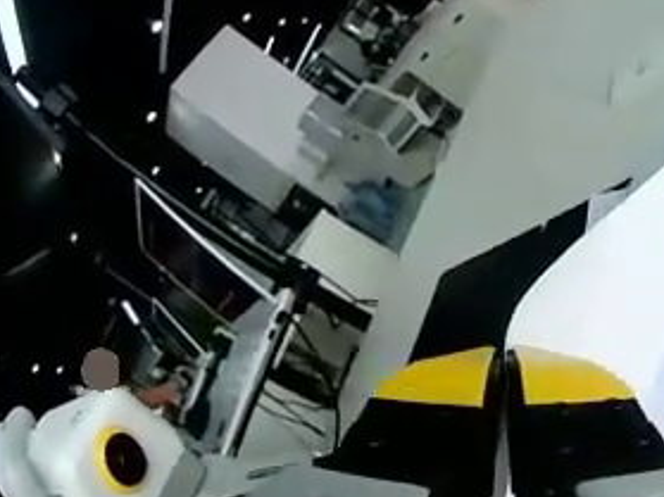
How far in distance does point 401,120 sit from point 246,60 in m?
2.24

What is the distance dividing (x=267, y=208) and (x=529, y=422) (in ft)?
16.89

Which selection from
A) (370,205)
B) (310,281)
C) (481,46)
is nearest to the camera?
(310,281)

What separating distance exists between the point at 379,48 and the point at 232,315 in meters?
4.87

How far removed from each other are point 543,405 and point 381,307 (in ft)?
2.19

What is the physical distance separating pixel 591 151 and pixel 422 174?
11.330 ft

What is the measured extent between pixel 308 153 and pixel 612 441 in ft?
15.30

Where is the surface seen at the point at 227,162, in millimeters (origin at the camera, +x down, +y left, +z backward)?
(-799, 1069, -4947)

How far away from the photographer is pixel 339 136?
395.8 cm

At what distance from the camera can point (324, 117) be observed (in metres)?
3.93

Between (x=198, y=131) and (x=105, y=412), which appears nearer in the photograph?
(x=105, y=412)

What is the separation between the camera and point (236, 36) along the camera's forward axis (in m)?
4.86

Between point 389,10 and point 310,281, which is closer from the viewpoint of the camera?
point 310,281

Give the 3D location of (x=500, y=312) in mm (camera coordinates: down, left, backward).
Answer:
(58, -141, -415)

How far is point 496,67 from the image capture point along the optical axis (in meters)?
0.90

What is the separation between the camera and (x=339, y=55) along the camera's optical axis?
5457 mm

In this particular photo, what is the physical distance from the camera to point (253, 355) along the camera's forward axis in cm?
69.2

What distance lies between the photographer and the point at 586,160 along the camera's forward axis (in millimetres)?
404

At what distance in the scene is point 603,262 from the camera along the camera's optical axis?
0.401 feet

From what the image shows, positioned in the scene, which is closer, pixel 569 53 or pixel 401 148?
pixel 569 53

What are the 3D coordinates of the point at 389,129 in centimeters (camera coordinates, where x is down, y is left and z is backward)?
(-84.0, -39.8, -348.3)

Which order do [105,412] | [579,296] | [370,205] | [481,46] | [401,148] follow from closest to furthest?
[579,296] → [105,412] → [481,46] → [401,148] → [370,205]

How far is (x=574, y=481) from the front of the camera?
2.51 inches
